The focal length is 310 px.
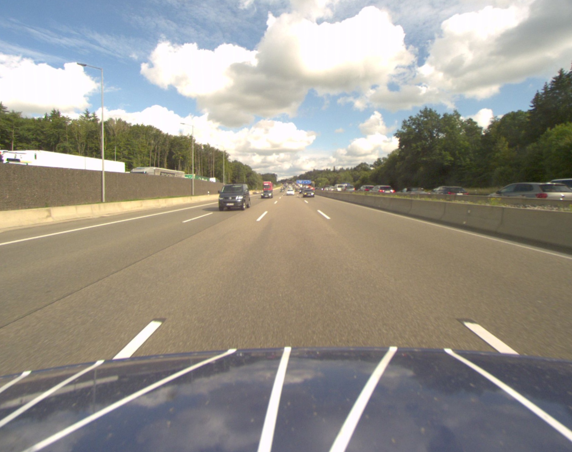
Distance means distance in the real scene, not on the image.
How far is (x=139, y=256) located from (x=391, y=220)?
10.6 metres

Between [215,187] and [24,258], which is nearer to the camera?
[24,258]

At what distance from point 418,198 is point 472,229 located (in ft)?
19.1

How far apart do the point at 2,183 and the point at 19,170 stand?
1.40 meters

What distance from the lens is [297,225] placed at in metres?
13.6

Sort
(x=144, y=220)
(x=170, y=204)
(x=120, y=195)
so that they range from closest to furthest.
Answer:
(x=144, y=220) → (x=120, y=195) → (x=170, y=204)

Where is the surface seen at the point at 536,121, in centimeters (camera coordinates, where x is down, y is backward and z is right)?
(-2522, -7196, 6027)

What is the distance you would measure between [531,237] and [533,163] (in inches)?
2318

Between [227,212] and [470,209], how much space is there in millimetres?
15802

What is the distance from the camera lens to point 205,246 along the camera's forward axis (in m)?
9.49

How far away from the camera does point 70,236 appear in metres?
12.6

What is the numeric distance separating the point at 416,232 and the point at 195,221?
11.0 m

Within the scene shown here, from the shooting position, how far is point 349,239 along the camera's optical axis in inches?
386

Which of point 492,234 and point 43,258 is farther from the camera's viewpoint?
point 492,234

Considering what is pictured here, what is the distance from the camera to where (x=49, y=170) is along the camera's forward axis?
70.3ft

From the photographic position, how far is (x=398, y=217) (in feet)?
51.4

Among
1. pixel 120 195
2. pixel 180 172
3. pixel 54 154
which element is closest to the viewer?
pixel 54 154

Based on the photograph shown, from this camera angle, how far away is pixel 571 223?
7.04m

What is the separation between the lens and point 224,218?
17.7 m

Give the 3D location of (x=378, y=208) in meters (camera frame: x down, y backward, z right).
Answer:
(-1.26, -21.57, 6.39)

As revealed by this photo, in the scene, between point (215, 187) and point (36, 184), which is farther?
point (215, 187)

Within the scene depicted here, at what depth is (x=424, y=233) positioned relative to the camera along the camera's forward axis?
415 inches

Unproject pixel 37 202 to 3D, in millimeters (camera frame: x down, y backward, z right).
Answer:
(-1599, -20701, -16391)
